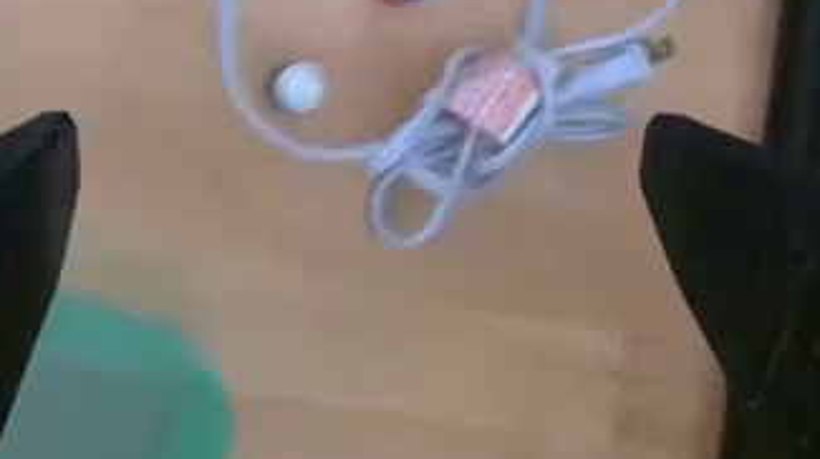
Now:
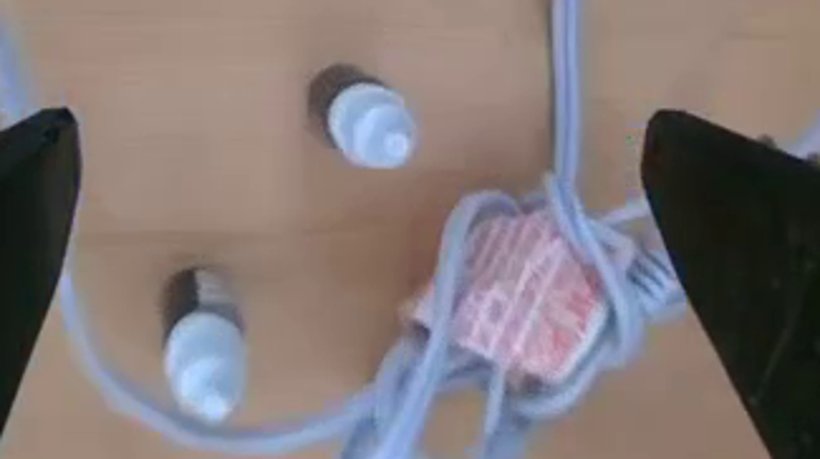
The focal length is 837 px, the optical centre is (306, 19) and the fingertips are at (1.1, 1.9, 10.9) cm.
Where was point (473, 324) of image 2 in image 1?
[459, 96]
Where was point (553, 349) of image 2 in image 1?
[505, 114]
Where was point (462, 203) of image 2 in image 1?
[461, 49]
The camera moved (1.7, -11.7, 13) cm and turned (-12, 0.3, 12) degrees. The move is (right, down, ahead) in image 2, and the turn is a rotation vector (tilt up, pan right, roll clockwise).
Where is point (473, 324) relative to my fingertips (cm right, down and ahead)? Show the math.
Match in image 1: (459, 96)
Lens distortion: small
Without the rotation = (459, 96) rotated by (12, -0.3, -12) degrees = (450, -112)
Shift in y = -112 - 324 = -436 px
Pixels from centre = -112 - 19 = -131 px
Depth = (focal length · move down - pixels from centre · move ahead) / shift = (837 · (-11.7) - (-131) · 13) / (-436) = (-9792.9 - (-1703)) / (-436) = -8089.9 / (-436) = 18.6 cm
Right of the camera = (x - centre x) · depth / focal length = (473 - 306) · 18.6 / 837 = 3.7 cm
Down from the camera = (y - centre y) · depth / focal length = (324 - 19) · 18.6 / 837 = 6.8 cm
From the fingertips = (right, down, depth) - fingertips = (3.7, 6.8, 18.6) - (1.1, 1.9, 10.9) = (2.6, 4.9, 7.7) cm
Between the fingers? no
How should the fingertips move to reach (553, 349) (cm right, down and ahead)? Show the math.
Match in image 1: (505, 114)
Lens distortion: small
Without the rotation = (505, 114) rotated by (12, -0.3, -12) degrees = (498, -104)
Shift in y = -104 - 349 = -453 px
Pixels from centre = -104 - 19 = -123 px
Depth = (focal length · move down - pixels from centre · move ahead) / shift = (837 · (-11.7) - (-123) · 13) / (-453) = (-9792.9 - (-1599)) / (-453) = -8193.9 / (-453) = 18.1 cm
Right of the camera = (x - centre x) · depth / focal length = (553 - 306) · 18.1 / 837 = 5.3 cm
Down from the camera = (y - centre y) · depth / focal length = (349 - 19) · 18.1 / 837 = 7.1 cm
From the fingertips = (right, down, depth) - fingertips = (5.3, 7.1, 18.1) - (1.1, 1.9, 10.9) = (4.2, 5.2, 7.2) cm
Between the fingers? no
